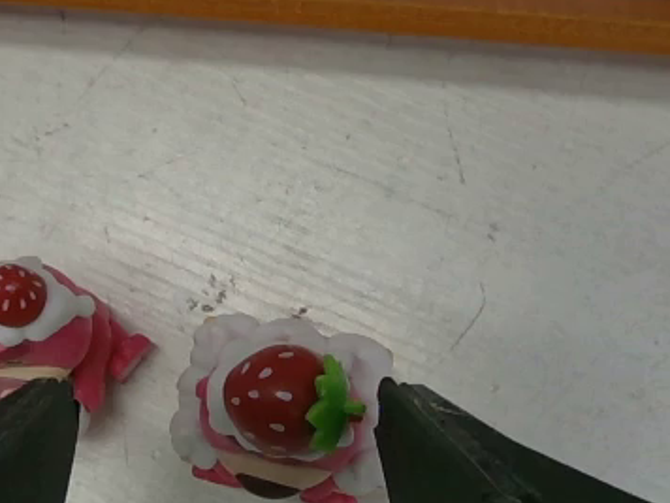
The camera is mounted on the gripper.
Q: Roughly how much farther back than the spot at pixel (x=319, y=479) is the spot at pixel (x=223, y=228)?
A: 0.051 meters.
Q: Distance from the spot at pixel (x=354, y=0) to the spot at pixel (x=319, y=479)?
A: 0.119 meters.
Q: Range to the spot at pixel (x=354, y=0)?
A: 0.194 meters.
Q: Where along the depth axis is the spot at pixel (x=253, y=200), counting from the camera?
A: 0.212 meters.
Q: How far is the spot at pixel (x=347, y=253) from the spot at pixel (x=452, y=189)?
A: 0.034 meters.
Q: What depth would a depth sensor at the camera report for the spot at pixel (x=264, y=225)?
A: 0.210 meters.
